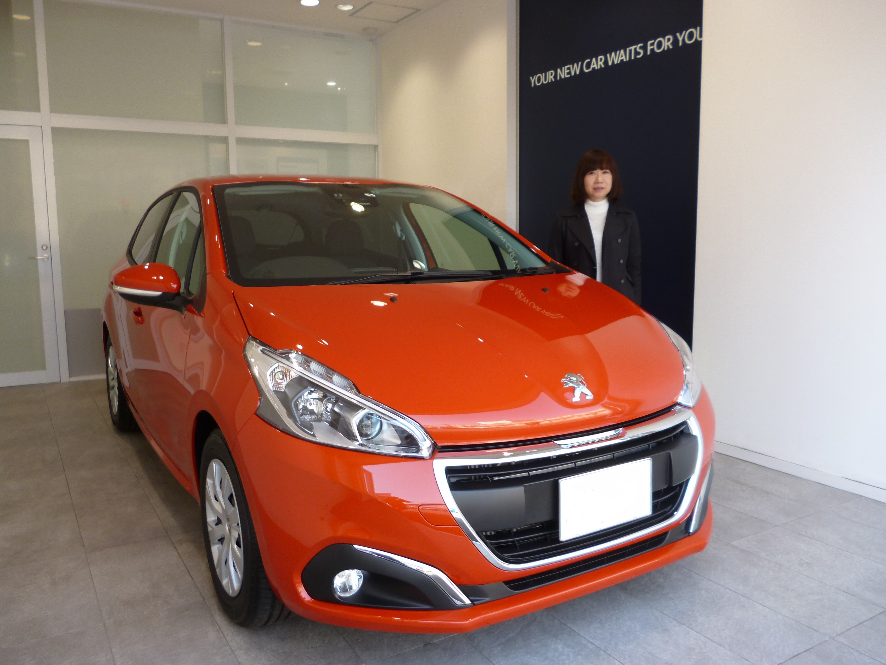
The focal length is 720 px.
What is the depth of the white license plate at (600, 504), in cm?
190.0
